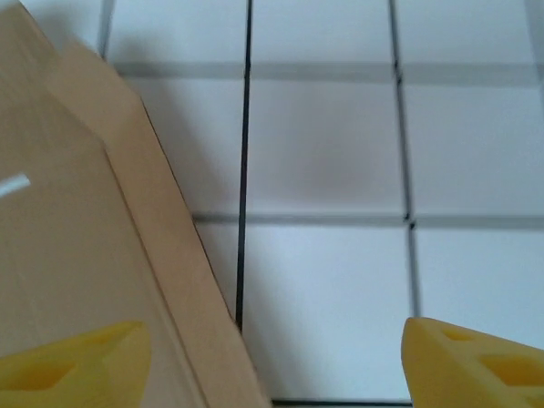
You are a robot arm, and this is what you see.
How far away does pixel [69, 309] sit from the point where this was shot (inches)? Around 7.9 inches
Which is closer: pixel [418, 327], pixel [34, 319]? Pixel [418, 327]
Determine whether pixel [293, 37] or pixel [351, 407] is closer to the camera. Pixel [351, 407]
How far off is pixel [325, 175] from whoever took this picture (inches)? Around 8.7 inches
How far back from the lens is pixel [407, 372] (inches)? Around 3.6 inches
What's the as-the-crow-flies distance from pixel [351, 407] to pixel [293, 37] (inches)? Around 9.1 inches
